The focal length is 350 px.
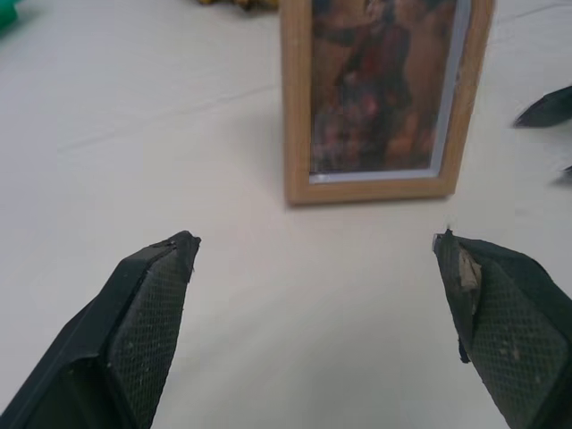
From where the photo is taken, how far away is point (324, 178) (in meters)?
0.213

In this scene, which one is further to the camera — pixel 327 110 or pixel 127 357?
pixel 327 110

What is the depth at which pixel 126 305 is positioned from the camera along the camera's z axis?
0.213 feet

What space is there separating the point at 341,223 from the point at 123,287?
0.150 metres

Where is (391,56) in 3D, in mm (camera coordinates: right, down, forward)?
(56, -85, 187)

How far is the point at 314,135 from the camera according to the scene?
20.2cm

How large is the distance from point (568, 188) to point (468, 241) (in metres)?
0.182

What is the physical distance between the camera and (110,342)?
59 mm

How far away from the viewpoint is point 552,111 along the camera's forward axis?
0.255m

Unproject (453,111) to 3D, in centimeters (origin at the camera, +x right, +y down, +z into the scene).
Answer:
(9.5, -5.9, 19.8)

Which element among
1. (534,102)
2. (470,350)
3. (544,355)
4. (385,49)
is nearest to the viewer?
(544,355)

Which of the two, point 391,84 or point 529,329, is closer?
point 529,329

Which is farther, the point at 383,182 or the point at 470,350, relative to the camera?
the point at 383,182

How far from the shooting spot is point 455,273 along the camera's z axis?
8.6 centimetres

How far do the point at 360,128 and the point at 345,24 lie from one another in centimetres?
5.5

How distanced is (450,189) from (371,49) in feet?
0.311

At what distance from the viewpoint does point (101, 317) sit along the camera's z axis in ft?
0.205

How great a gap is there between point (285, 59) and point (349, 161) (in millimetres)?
69

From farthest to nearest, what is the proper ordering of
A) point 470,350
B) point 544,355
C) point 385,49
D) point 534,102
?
point 534,102, point 385,49, point 470,350, point 544,355

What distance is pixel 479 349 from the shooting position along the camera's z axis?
3.13 inches

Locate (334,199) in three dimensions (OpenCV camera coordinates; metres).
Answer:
(0.029, -0.010, 0.213)

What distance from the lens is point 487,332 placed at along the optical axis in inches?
3.02
